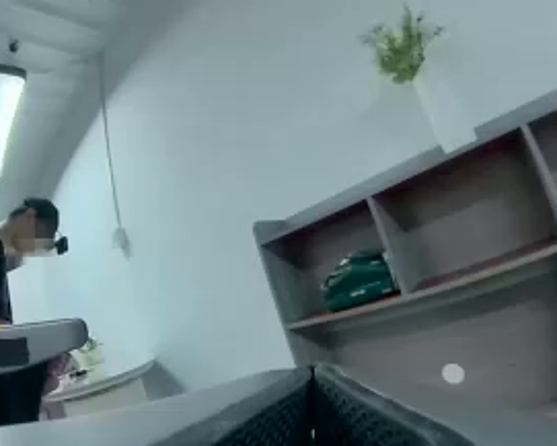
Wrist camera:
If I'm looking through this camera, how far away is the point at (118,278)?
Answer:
~1.585 m
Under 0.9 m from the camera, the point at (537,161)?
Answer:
yes
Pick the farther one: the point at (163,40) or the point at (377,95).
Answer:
the point at (163,40)
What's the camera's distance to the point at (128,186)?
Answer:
~1.483 m
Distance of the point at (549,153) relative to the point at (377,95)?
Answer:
~0.412 m
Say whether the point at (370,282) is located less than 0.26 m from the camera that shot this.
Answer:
no
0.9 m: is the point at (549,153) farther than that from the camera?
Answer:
no
